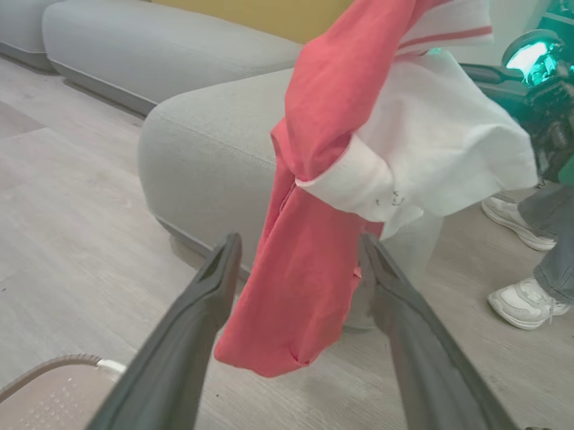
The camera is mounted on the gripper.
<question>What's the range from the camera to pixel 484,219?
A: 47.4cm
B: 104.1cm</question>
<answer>B</answer>
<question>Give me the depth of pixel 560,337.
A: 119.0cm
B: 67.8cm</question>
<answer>B</answer>
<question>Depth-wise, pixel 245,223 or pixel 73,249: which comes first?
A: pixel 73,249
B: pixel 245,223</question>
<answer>B</answer>
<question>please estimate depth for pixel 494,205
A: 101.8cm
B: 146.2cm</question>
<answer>A</answer>
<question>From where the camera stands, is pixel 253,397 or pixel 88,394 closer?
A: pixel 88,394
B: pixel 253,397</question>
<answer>A</answer>
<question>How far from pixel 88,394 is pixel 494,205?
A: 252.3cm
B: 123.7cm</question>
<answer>B</answer>
